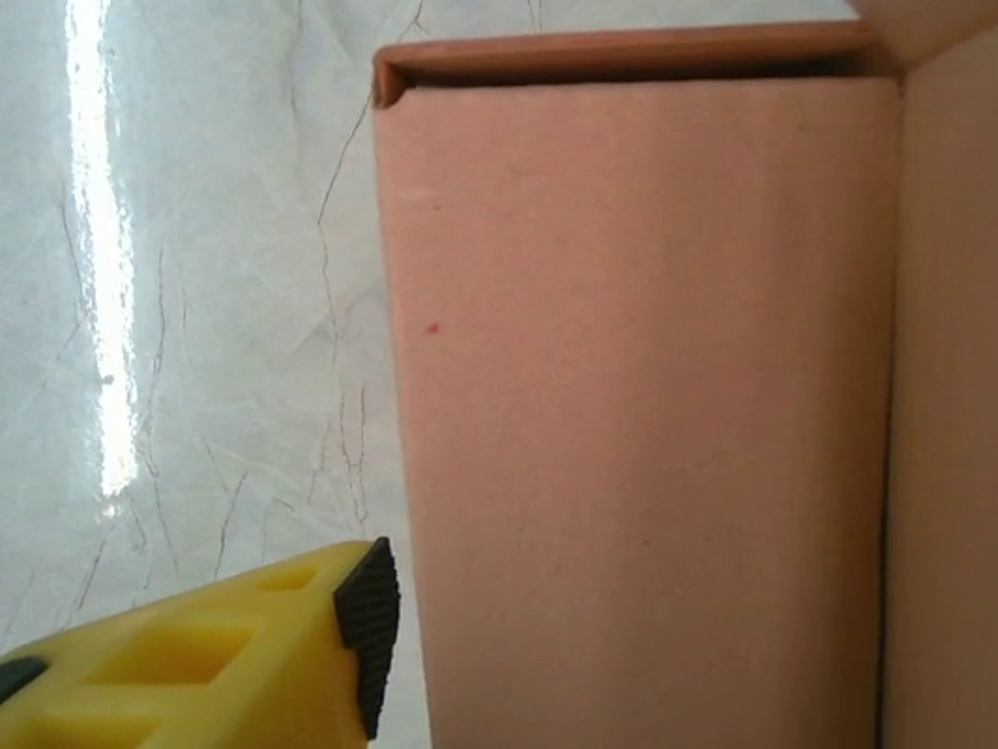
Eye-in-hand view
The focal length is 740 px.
**Identify whether the end effector should move up or down in the wrist image to point at the paper box at [663, 238].
[A] up
[B] down**
A

**What's the left-right separation from the fingertips to the paper box at [663, 238]?**
0.2 in to the right.

**distance from camera to the paper box at [663, 238]?
[A] 1.5 in
[B] 2.6 in**
B

